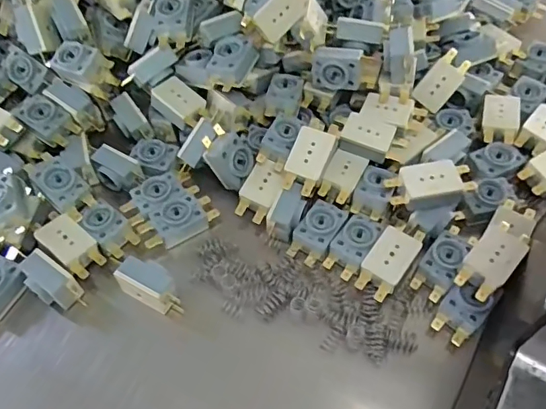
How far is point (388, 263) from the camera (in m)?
0.322
